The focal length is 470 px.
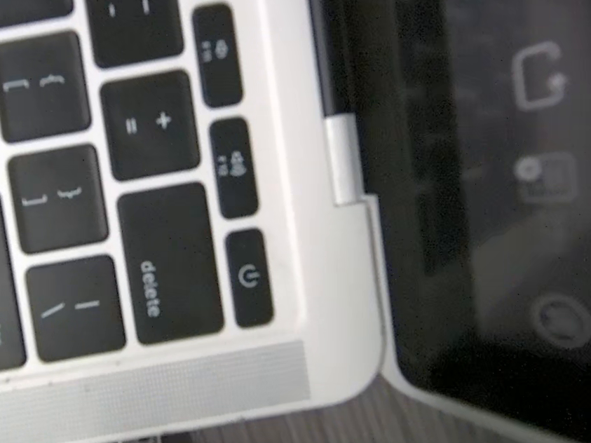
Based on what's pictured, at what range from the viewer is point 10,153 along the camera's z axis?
70 millimetres

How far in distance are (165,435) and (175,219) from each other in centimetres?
3.9

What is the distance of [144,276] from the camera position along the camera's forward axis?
0.08 meters

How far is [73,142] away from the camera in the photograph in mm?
74

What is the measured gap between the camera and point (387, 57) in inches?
3.20

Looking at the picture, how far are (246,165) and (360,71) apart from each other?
0.077 ft

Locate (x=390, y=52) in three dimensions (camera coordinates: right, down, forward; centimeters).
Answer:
(1.3, -2.4, 8.1)

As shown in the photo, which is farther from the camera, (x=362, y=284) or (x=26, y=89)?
(x=362, y=284)

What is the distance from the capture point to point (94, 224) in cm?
7.5

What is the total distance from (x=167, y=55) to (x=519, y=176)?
54mm

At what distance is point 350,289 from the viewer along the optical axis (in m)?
0.09

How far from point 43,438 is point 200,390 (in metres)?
0.03

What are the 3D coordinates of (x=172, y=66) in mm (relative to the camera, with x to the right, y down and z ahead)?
(-21, -25, 79)

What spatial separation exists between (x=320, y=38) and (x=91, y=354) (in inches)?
2.55

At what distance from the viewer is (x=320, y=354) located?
0.297 ft

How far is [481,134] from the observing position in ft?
0.25

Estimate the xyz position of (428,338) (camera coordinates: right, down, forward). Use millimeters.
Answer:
(20, 18, 87)

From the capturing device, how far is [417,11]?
0.255 feet

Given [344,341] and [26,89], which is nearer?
[26,89]

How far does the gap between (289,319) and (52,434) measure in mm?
47
